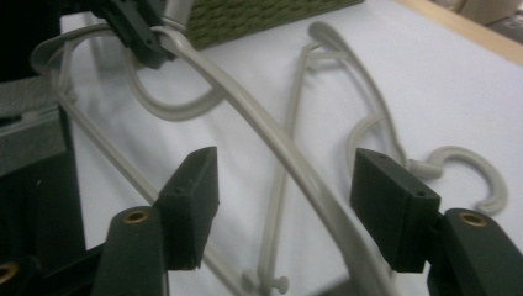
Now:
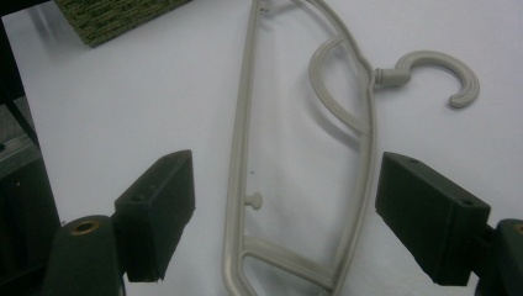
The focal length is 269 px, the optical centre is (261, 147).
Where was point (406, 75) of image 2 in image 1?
[438, 171]
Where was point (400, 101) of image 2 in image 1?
hidden
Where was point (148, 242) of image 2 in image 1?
on the gripper
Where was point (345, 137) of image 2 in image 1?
hidden
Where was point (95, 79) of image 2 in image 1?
[139, 103]
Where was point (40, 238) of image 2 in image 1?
[58, 250]
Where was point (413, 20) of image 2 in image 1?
[451, 108]
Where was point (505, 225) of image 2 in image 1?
on the gripper
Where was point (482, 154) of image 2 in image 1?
hidden
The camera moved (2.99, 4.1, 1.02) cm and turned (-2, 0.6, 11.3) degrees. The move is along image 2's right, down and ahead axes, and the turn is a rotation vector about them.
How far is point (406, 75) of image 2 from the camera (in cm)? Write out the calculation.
Same point in image 1: (438, 171)
Lens distortion: small
Without the rotation = (438, 171) rotated by (2, -0.6, -11.3) degrees = (434, 127)
Parallax in y = 127 - 75 = 52 px
Pixels from centre = 127 - 147 = -20 px
Depth = (focal length * move down - pixels from centre * move ahead) / parallax = (269 * 4.1 - (-20) * 1.02) / 52 = (1102.9 - (-20.4)) / 52 = 1123.3 / 52 = 21.6 cm
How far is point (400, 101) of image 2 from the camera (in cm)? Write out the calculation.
Same point in image 1: hidden, so can't triangulate
Depth by eye ~ 21.5 cm
